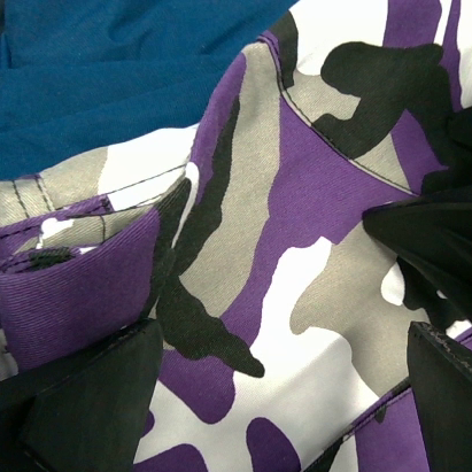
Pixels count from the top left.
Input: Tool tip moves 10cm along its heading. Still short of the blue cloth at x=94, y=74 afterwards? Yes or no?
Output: No.
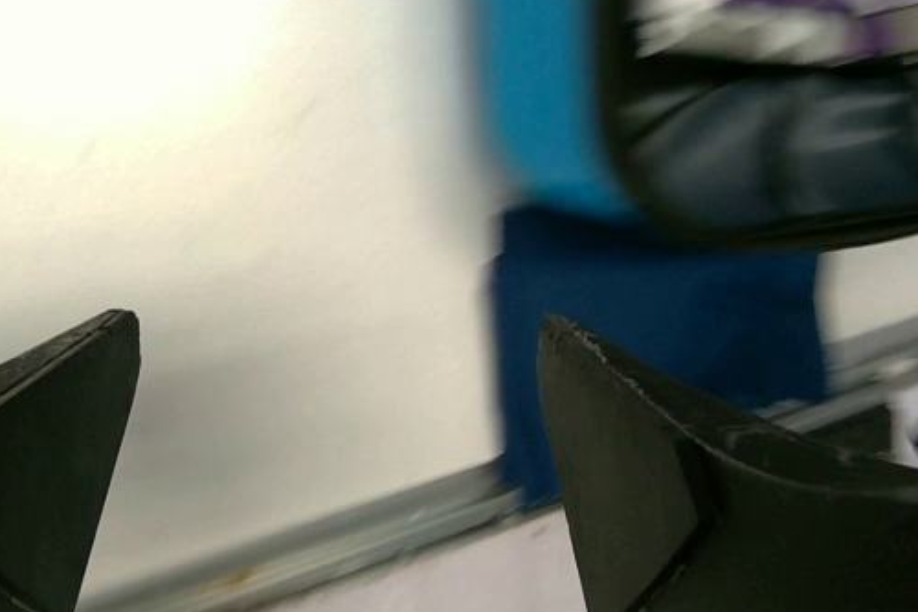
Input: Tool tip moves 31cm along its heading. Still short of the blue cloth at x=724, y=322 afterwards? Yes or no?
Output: No.
